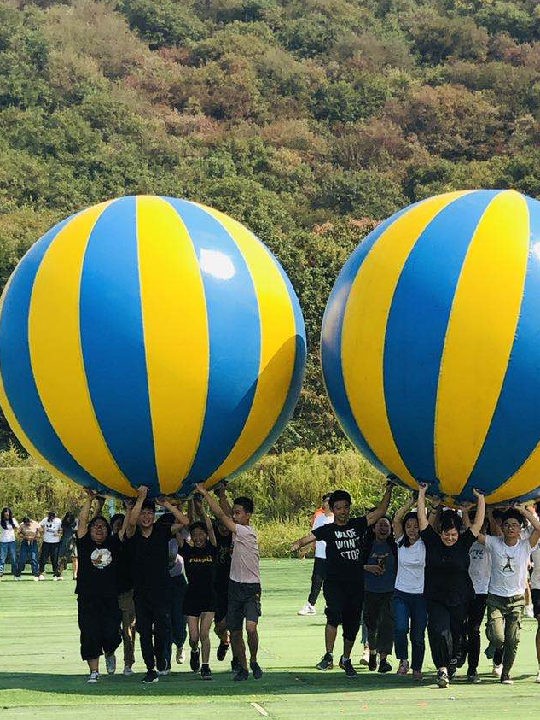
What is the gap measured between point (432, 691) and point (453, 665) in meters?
0.52

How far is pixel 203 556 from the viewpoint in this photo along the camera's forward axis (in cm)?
1227

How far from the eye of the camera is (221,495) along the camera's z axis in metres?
12.5

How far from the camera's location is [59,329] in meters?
10.6

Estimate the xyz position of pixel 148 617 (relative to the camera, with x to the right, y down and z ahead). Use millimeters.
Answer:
(-984, 2090, 12566)

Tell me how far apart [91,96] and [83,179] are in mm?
10066

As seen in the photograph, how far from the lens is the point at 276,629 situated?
17401 millimetres

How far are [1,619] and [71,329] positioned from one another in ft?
32.3

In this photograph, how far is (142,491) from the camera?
11201 mm

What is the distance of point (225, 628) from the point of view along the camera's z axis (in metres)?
12.5

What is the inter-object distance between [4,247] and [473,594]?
155 feet

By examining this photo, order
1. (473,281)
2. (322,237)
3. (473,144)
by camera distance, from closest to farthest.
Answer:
(473,281) < (322,237) < (473,144)

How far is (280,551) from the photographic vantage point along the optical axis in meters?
35.8

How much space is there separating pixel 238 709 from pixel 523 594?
2572 millimetres

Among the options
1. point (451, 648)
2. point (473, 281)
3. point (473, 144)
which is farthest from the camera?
point (473, 144)

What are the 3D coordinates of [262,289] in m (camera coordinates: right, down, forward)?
(-0.05, -0.50, 11.07)

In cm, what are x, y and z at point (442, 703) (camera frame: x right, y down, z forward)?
(122, 244, 1091)

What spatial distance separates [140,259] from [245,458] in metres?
1.73

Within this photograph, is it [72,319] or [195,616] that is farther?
[195,616]

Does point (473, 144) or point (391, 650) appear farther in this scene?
point (473, 144)

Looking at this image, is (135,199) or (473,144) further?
(473,144)

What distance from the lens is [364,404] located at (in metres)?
10.6

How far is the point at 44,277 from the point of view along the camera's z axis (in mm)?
10885
